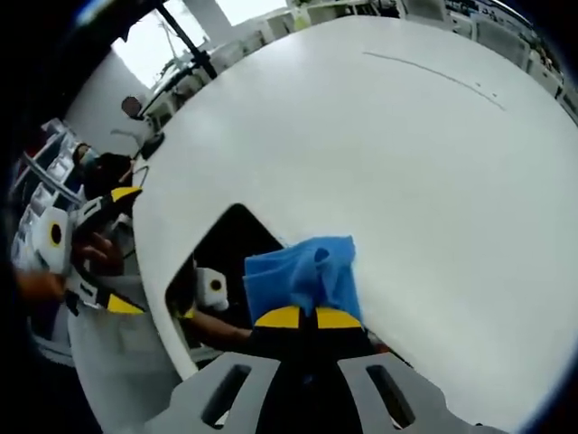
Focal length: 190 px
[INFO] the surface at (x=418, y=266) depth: 12cm
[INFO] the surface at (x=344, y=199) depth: 16cm
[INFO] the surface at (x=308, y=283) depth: 11cm
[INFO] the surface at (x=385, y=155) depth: 16cm
